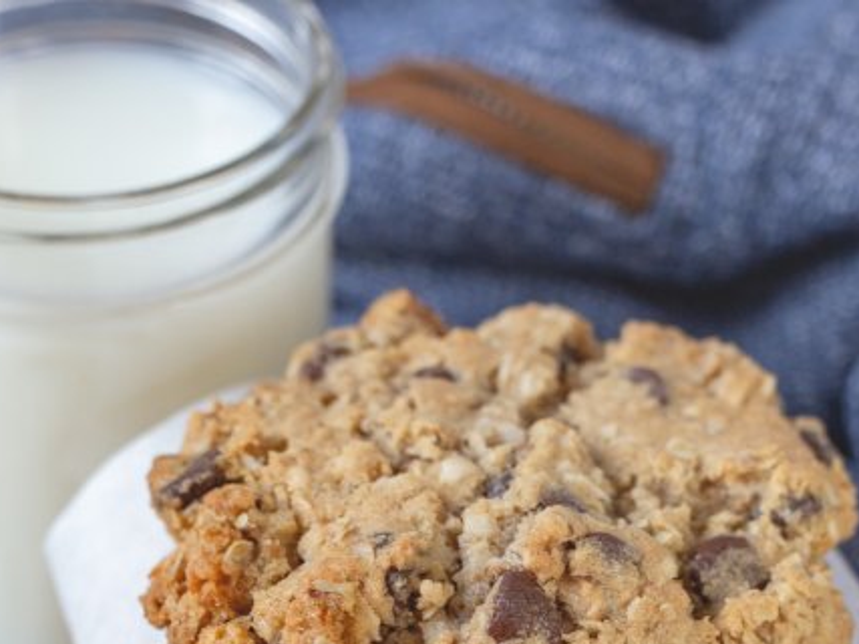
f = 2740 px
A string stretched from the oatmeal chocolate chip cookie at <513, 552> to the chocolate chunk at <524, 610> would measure 10 millimeters.
